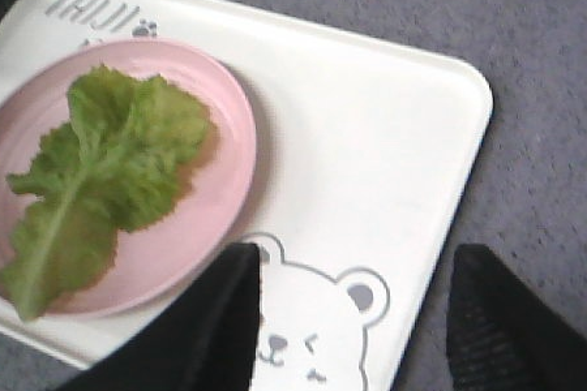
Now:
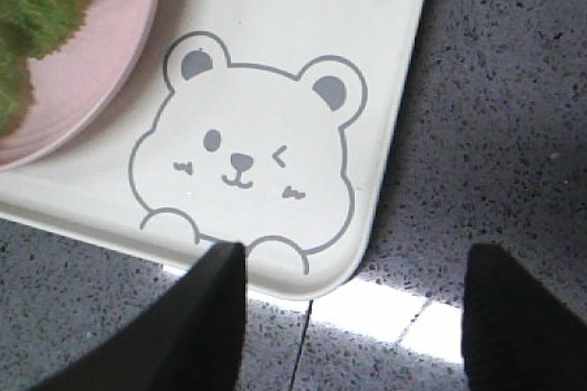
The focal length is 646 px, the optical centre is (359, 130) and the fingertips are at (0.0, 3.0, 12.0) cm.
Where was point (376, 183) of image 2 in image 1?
[389, 377]
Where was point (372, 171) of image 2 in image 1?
[386, 367]
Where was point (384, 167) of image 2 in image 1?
[397, 364]
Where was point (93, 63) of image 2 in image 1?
[173, 243]
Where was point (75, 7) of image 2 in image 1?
[172, 198]
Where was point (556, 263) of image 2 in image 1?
out of view
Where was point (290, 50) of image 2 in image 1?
[333, 258]
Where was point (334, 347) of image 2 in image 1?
out of view
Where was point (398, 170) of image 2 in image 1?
[407, 370]
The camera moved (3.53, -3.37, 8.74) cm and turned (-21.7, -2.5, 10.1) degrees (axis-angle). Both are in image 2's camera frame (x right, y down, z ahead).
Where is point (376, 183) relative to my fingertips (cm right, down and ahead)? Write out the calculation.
Match in image 1: (389, 377)
Lens distortion: small
With the camera's turn undone = (389, 377) rotated by (21.7, 2.5, -10.1) degrees = (434, 112)
Shift in y = 112 - 183 = -71 px
Pixels from centre = 112 - 130 = -18 px
Depth = (focal length * move down - pixels from centre * move ahead) / shift = (646 * (-3.37) - (-18) * 8.74) / (-71) = (-2177.02 - (-157.32)) / (-71) = -2019.7 / (-71) = 28.4 cm
Right of the camera = (x - centre x) * depth / focal length = (376 - 359) * 28.4 / 646 = 0.7 cm
Down from the camera = (y - centre y) * depth / focal length = (183 - 130) * 28.4 / 646 = 2.3 cm
From the fingertips = (right, down, depth) - fingertips = (0.7, 2.3, 28.4) - (0.0, 3.0, 12.0) = (0.7, -0.7, 16.4) cm
If I closed now, would that point be between the fingertips? no
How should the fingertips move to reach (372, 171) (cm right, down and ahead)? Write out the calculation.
Match in image 1: (386, 367)
Lens distortion: small
With the camera's turn undone = (386, 367) rotated by (21.7, 2.5, -10.1) degrees = (430, 104)
Shift in y = 104 - 171 = -67 px
Pixels from centre = 104 - 130 = -26 px
Depth = (focal length * move down - pixels from centre * move ahead) / shift = (646 * (-3.37) - (-26) * 8.74) / (-67) = (-2177.02 - (-227.24)) / (-67) = -1949.78 / (-67) = 29.1 cm
Right of the camera = (x - centre x) * depth / focal length = (372 - 359) * 29.1 / 646 = 0.6 cm
Down from the camera = (y - centre y) * depth / focal length = (171 - 130) * 29.1 / 646 = 1.8 cm
From the fingertips = (right, down, depth) - fingertips = (0.6, 1.8, 29.1) - (0.0, 3.0, 12.0) = (0.6, -1.2, 17.1) cm
If I closed now, would that point be between the fingertips? no
